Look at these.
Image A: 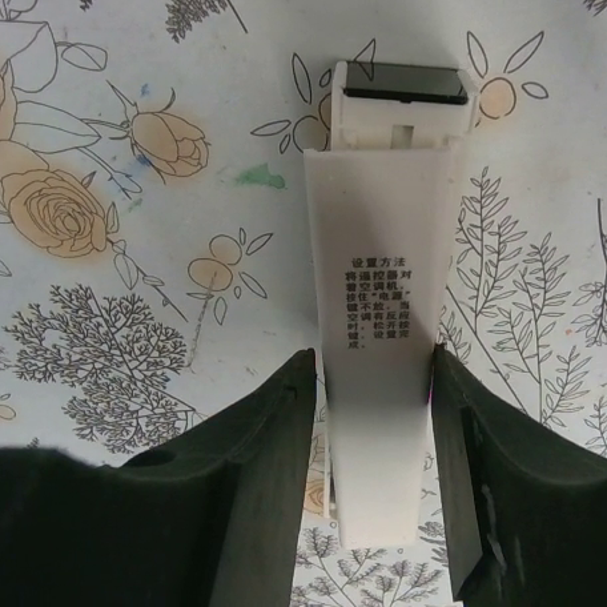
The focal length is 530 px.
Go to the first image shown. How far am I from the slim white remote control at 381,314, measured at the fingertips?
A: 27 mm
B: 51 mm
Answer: A
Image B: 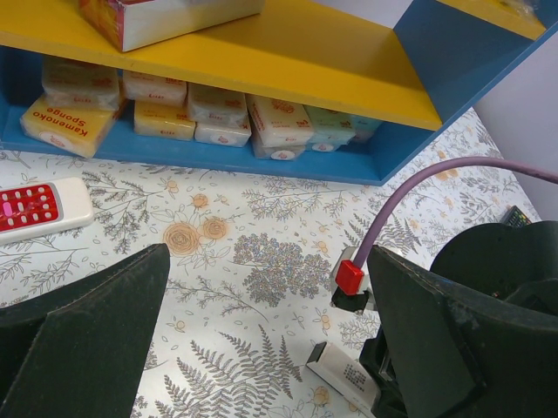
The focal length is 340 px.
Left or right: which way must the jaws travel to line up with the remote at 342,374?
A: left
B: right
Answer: B
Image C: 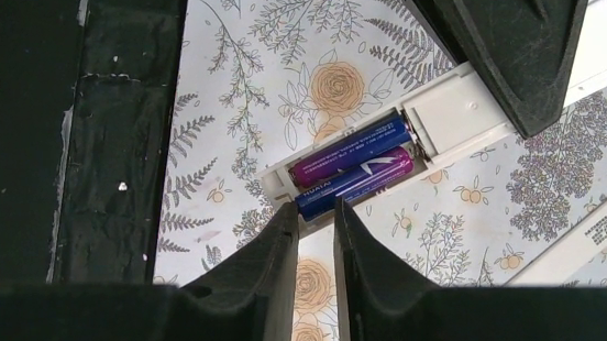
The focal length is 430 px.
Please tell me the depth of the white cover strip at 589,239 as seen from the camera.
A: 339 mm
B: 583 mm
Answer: A
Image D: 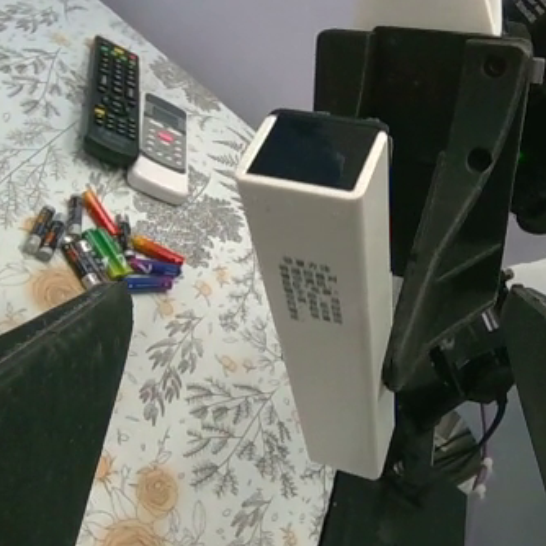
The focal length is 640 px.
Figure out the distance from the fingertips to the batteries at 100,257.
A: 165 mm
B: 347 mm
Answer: B
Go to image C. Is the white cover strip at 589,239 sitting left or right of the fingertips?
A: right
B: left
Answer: A
